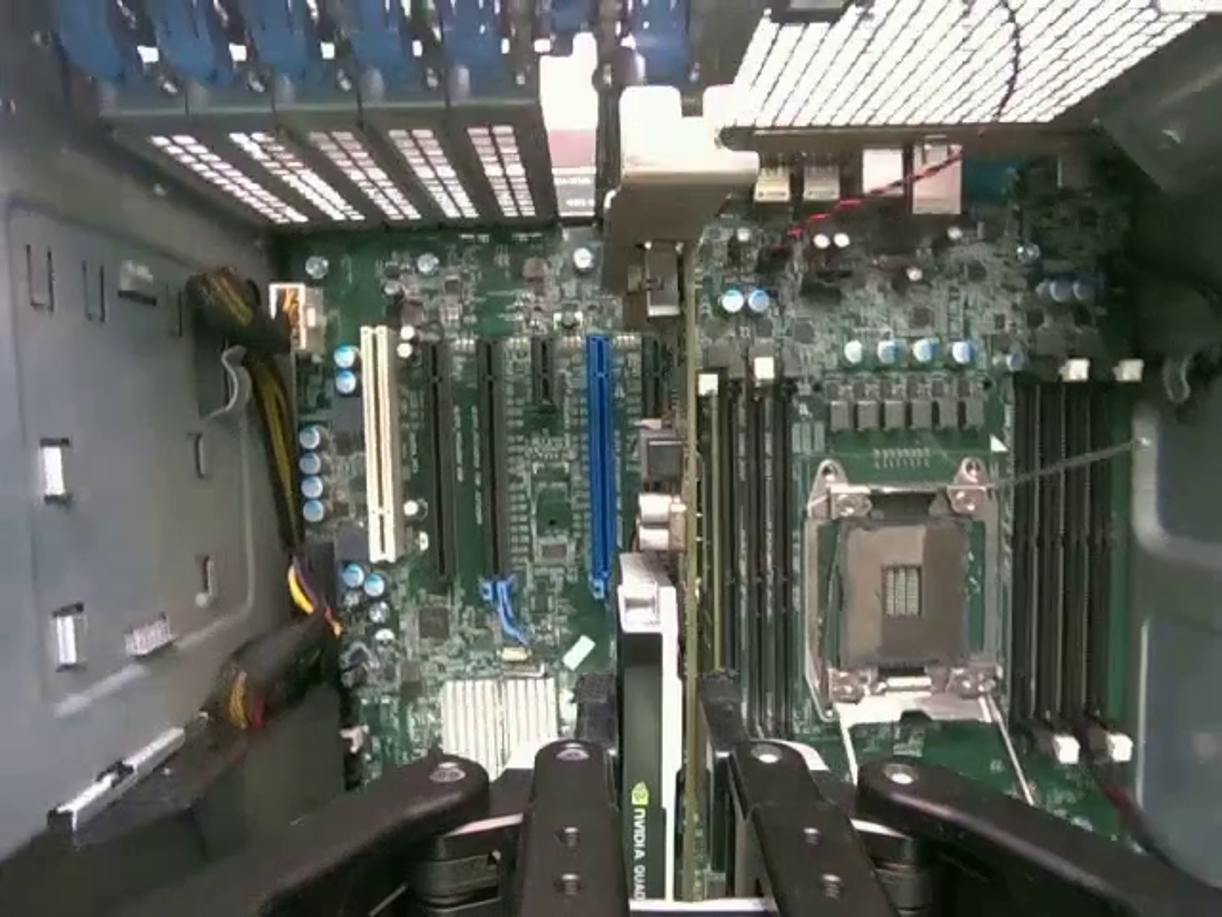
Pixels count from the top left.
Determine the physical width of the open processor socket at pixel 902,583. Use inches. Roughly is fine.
About 3in.

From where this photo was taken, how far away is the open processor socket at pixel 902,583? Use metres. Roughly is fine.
0.29m.

